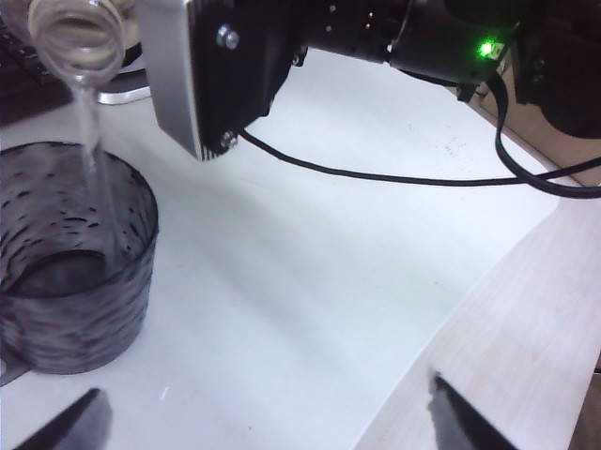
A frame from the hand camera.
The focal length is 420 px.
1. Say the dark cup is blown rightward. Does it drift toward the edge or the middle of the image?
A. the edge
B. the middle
B
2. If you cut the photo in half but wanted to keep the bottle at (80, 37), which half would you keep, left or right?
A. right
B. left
B
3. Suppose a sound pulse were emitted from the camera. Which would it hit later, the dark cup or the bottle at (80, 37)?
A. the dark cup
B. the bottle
A
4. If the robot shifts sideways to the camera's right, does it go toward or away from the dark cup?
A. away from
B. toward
A
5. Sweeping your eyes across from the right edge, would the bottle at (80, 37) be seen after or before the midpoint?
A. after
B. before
A
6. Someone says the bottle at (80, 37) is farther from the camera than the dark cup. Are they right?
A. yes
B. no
B
